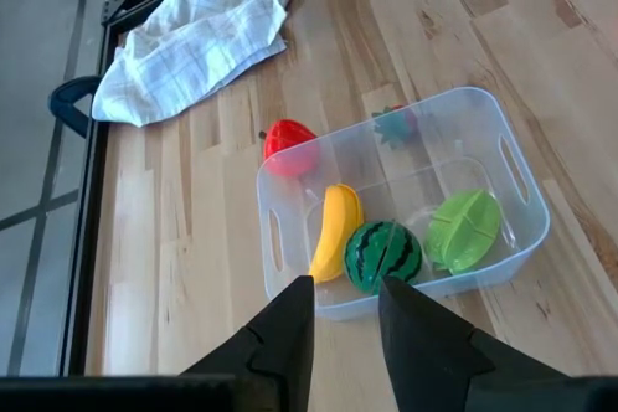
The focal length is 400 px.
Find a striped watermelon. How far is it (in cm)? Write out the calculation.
Location: (384, 253)
Endpoints: (345, 268), (418, 241)
Span in the image = sqrt((418 - 345)**2 + (268 - 241)**2) = 78 px
True span ~ 6.2 cm
Distance from the camera = focal length * true span / span in the image = 400 * 6.2 / 78 = 31.8 cm
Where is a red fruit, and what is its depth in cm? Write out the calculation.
Location: (289, 142)
Endpoints: (291, 119), (291, 175)
Span in the image = 175 - 119 = 56 px
True span ~ 5.6 cm
Distance from the camera = focal length * true span / span in the image = 400 * 5.6 / 56 = 40.0 cm
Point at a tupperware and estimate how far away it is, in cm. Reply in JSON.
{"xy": [283, 242], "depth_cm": 38.6}
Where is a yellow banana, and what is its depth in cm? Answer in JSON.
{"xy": [334, 230], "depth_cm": 34.1}
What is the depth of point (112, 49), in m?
0.663
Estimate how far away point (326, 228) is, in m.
0.344
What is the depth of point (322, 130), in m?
0.447
